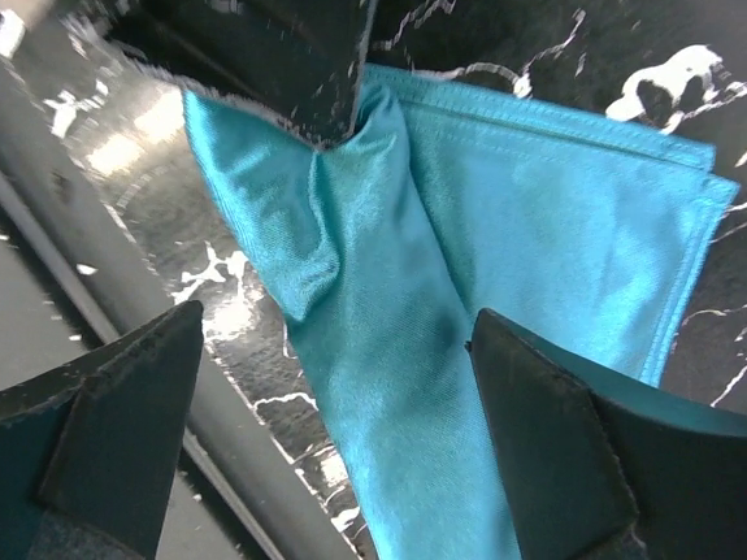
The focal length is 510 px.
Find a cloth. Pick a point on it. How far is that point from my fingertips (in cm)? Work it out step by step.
Where the fingertips would meet: at (330, 320), depth ≈ 14.9 cm
Cloth: at (468, 199), depth ≈ 17.6 cm
Forward = object depth - fingertip depth = 17.6 - 14.9 = 2.7 cm
Right of the fingertips ≈ 4.7 cm
Down from the fingertips ≈ -3.8 cm
Straight-line distance = sqrt(forward^2 + right^2 + down^2) = sqrt(2.7^2 + 4.7^2 + (-3.8)^2) = 6.6 cm
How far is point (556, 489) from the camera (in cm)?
9.1
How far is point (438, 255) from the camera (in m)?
0.167
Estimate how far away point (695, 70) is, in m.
0.163
